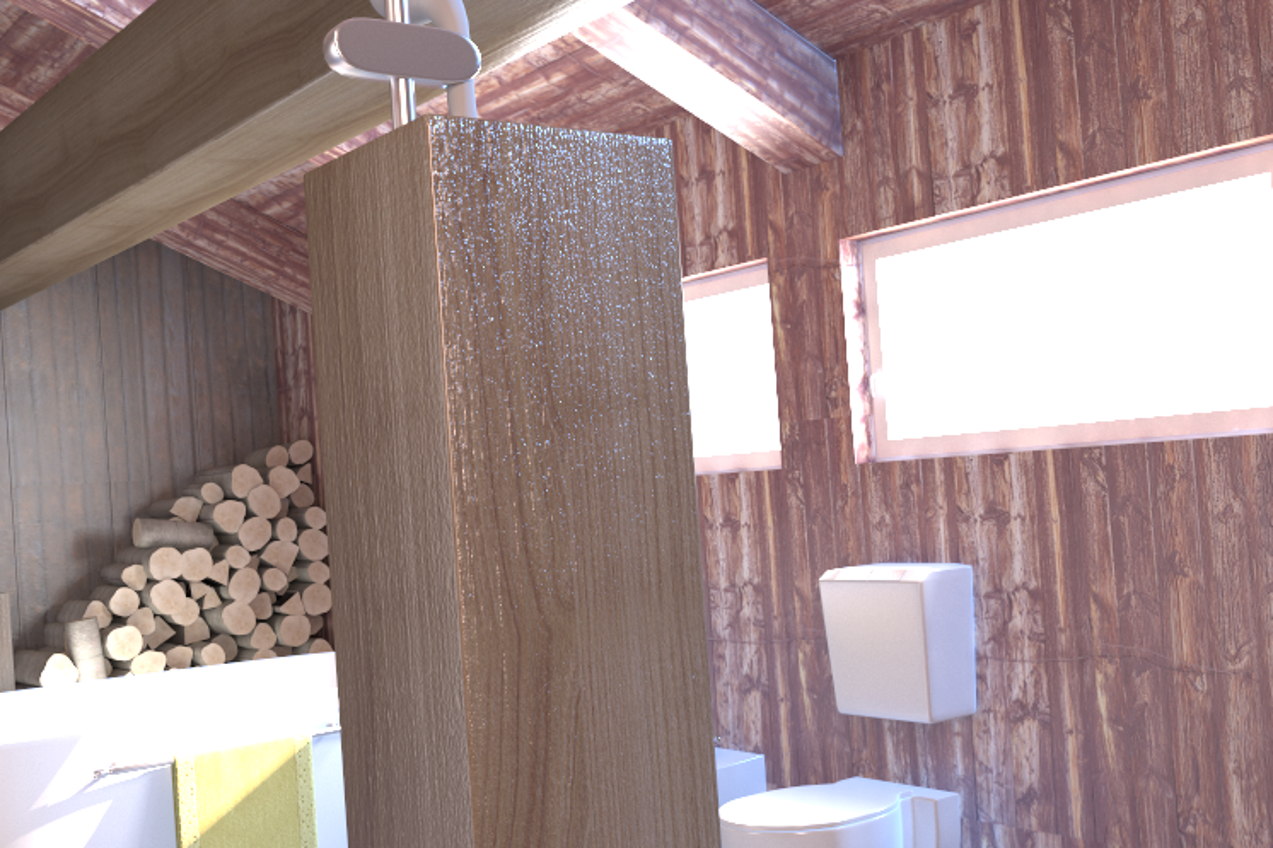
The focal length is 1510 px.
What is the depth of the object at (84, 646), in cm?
584.3
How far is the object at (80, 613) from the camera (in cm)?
604.6
